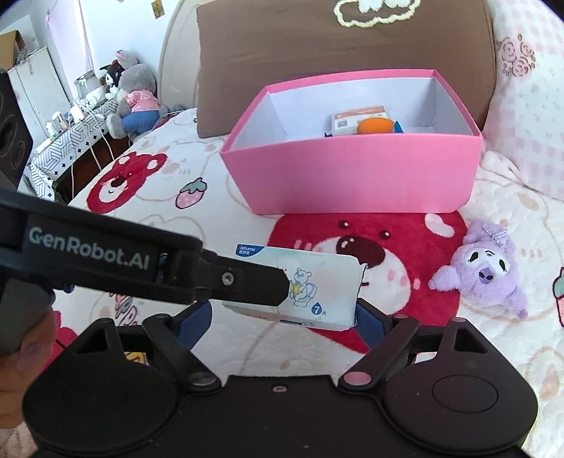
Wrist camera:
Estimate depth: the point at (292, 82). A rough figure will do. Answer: around 0.36 meters
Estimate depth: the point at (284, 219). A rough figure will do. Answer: around 0.33 meters
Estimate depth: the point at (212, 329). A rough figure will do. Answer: around 0.25 meters
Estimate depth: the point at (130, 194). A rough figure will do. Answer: around 0.49 meters
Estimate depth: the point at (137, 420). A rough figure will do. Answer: around 0.04 meters
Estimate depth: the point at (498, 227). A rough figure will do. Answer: around 0.20 meters
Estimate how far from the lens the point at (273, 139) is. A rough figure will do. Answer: around 0.41 meters
